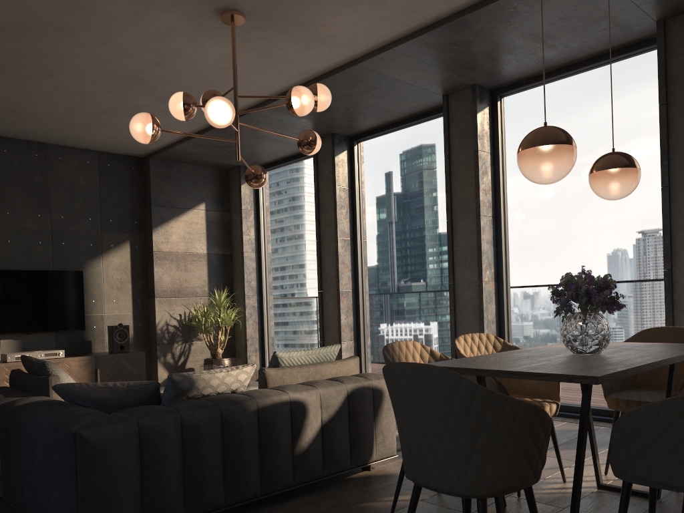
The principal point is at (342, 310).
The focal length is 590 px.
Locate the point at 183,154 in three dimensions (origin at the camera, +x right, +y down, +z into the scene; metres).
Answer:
(-2.01, -1.98, 7.48)

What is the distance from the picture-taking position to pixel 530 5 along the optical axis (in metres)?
3.97

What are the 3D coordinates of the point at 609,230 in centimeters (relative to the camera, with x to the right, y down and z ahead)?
(220, -66, 486)

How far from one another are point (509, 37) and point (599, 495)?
131 inches

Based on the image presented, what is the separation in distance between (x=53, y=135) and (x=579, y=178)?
18.4ft

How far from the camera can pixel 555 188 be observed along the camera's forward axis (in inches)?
204

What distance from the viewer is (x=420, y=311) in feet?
20.7

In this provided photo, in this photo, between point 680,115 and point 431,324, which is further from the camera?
point 431,324

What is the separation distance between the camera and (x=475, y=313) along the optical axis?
18.1ft

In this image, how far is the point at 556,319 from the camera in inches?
205

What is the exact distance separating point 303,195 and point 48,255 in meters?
3.15

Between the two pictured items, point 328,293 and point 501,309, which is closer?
point 501,309

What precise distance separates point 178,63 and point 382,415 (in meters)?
3.33

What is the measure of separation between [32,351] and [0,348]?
0.39 meters

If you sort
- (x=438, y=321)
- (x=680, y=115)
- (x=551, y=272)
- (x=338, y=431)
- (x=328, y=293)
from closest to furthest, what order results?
(x=338, y=431) < (x=680, y=115) < (x=551, y=272) < (x=438, y=321) < (x=328, y=293)

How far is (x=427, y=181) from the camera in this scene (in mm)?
6191

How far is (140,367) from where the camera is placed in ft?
23.4

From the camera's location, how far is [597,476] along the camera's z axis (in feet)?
10.5

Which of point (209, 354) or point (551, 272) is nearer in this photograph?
point (551, 272)

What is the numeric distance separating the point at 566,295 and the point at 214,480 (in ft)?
6.17

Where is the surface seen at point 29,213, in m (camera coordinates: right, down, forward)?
(-3.60, -1.12, 6.79)

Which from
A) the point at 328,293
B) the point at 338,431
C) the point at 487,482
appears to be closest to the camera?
the point at 487,482

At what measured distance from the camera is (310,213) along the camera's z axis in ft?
24.8
